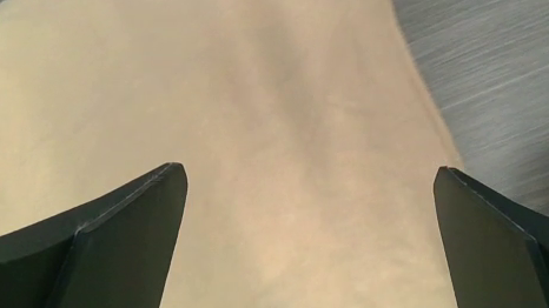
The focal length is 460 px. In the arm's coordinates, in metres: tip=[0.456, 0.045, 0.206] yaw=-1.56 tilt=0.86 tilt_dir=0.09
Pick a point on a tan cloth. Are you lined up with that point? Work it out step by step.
Tan cloth: at (225, 42)
Going straight down, the gripper lands at: (334, 140)
Offset right in the image: about -0.080 m
Offset up in the image: about 0.071 m
Image right, in the arm's axes = (cos(yaw), sin(yaw)) = (cos(-1.56), sin(-1.56)) = (0.011, -1.000)
Image up, in the arm's axes = (-sin(yaw), cos(yaw)) = (1.000, 0.011)
Move = offset right * image right + offset up * image up = -0.080 * (0.011, -1.000) + 0.071 * (1.000, 0.011) = (0.070, 0.081) m
New position = tip + move = (0.456, 0.045) + (0.070, 0.081) = (0.526, 0.126) m
Distance to move = sqrt(0.070^2 + 0.081^2) = 0.107 m
Lined up (within 0.02 m)? 0.107 >= 0.02, so no
